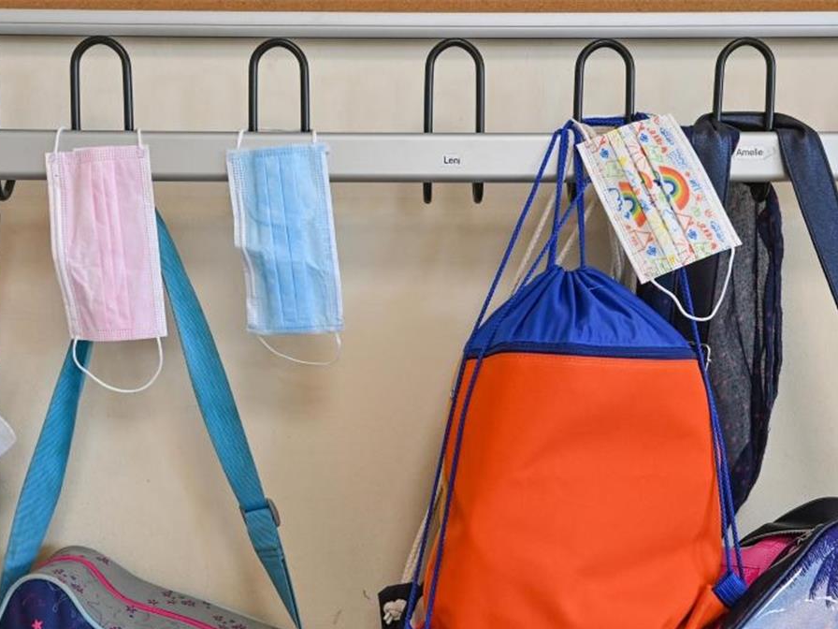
[request] Tell me the actual length of the blue surgical face mask at pixel x=285, y=240.
[A] 0.11 metres [B] 0.19 metres
[reply] [B]
[request] Not the length, the width: how wide is the blue surgical face mask at pixel x=285, y=240?
[A] 0.06 metres [B] 0.12 metres [C] 0.09 metres [D] 0.04 metres
[reply] [C]
[request] 0.04 metres of clearance, enough for the pink face mask at pixel x=107, y=246?
[A] No [B] Yes
[reply] [A]
[request] The hanging tote bag at pixel x=571, y=486 and the mask ear loop at pixel x=111, y=387: which of them is farther from the lens?
[A] the mask ear loop [B] the hanging tote bag
[reply] [A]
[request] How far away from the viewer does the pink face mask at pixel x=107, y=246 sit?
[A] 1.94 metres [B] 1.22 metres [C] 0.77 metres [D] 0.48 metres
[reply] [B]
[request] How far does the camera sit from the blue surgical face mask at pixel x=285, y=240?
[A] 1.22 metres [B] 0.56 metres
[reply] [A]
